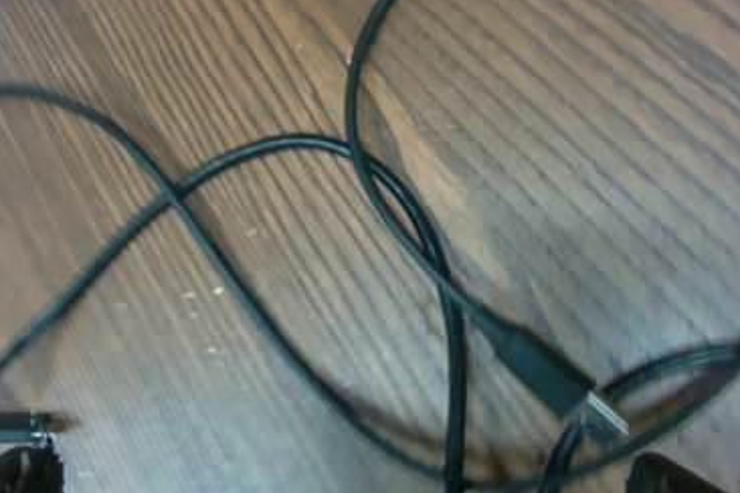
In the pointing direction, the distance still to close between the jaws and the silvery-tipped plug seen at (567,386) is 0.077 metres.
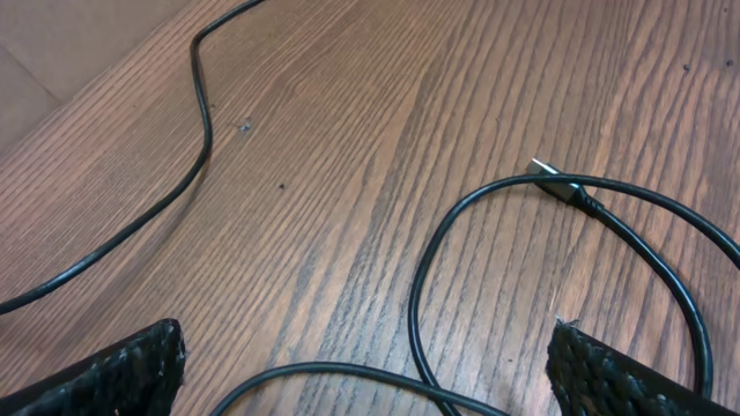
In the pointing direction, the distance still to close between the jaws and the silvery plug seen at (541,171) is 0.120 metres.
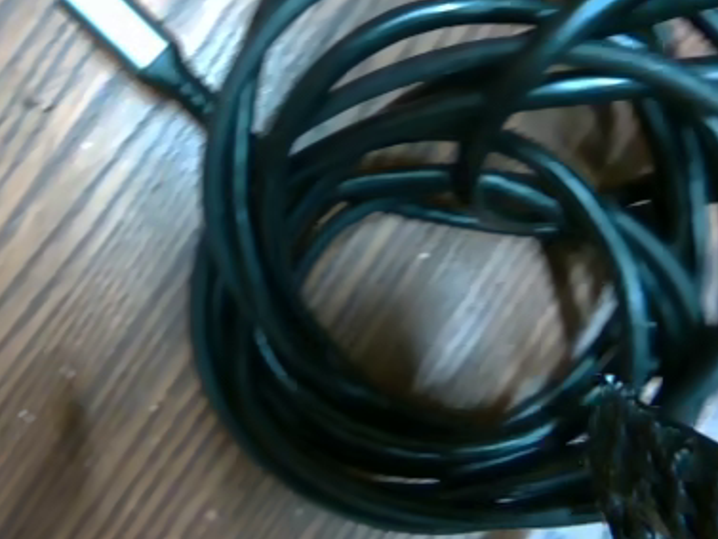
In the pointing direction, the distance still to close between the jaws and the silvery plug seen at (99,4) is 0.054 metres.
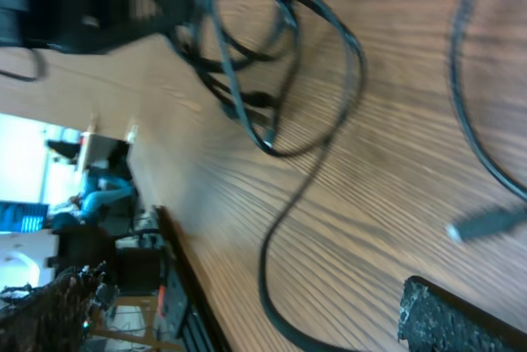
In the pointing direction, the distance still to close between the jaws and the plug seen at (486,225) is 0.063 metres.
